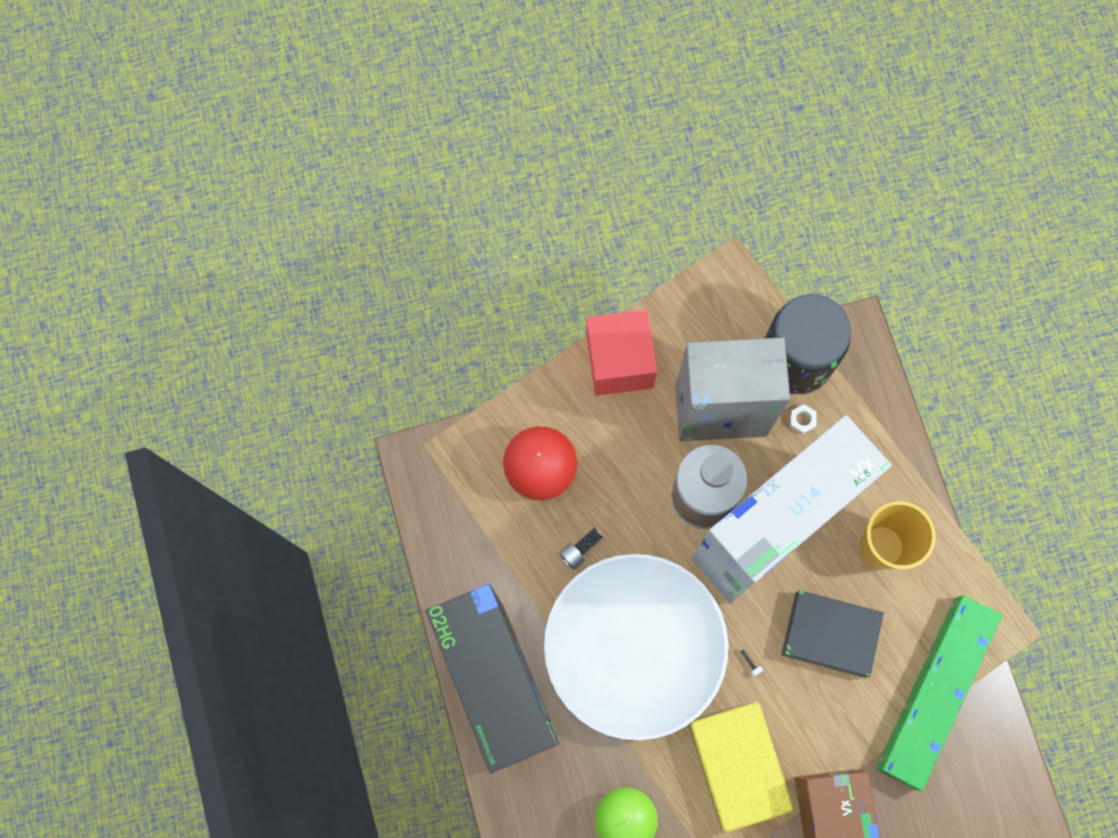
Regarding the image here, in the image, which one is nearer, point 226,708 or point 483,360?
point 226,708

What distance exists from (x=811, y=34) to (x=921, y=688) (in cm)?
124.0

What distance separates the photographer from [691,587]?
4.544 ft

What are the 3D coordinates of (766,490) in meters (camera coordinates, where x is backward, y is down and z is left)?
(-1.225, 0.064, -0.185)

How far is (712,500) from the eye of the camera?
1308 mm

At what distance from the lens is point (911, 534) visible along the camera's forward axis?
1.384m

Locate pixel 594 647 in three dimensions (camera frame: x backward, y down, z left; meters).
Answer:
(-1.397, 0.232, -0.036)

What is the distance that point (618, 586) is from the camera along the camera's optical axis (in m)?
1.403

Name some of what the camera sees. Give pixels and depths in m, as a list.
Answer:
- box [938, 693]: 1.349 m
- bolt [579, 548]: 1.404 m

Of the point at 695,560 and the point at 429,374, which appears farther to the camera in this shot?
the point at 429,374

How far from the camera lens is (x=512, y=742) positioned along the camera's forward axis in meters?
1.162

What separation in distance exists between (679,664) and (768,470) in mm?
222

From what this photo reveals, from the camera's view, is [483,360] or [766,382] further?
[483,360]

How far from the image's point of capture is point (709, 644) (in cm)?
138.1

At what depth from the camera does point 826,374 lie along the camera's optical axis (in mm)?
1388

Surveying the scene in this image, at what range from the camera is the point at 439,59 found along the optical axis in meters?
2.218

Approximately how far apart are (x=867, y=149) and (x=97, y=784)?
1507mm

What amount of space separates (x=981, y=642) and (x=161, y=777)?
1202 mm
